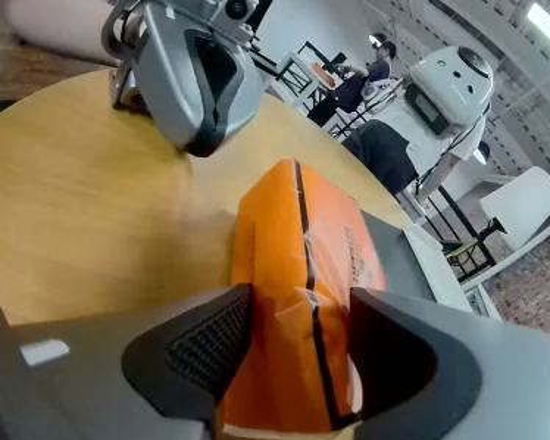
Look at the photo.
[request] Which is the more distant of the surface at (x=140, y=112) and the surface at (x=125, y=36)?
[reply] the surface at (x=140, y=112)
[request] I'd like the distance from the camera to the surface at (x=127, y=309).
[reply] ~9.5 centimetres
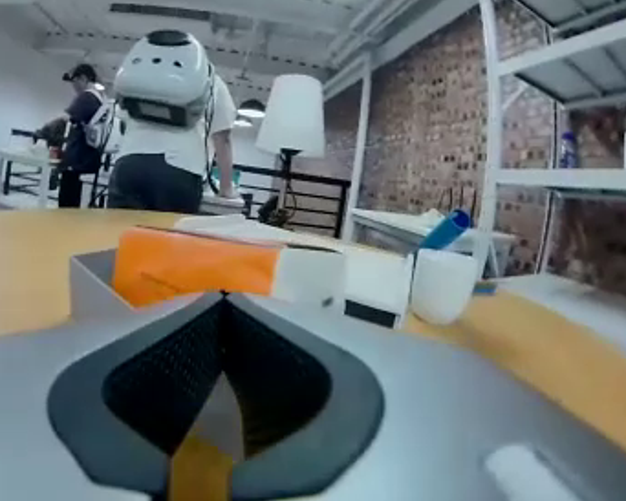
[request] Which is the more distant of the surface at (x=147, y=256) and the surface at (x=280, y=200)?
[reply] the surface at (x=280, y=200)
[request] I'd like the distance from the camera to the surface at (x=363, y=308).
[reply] ~22.2 centimetres
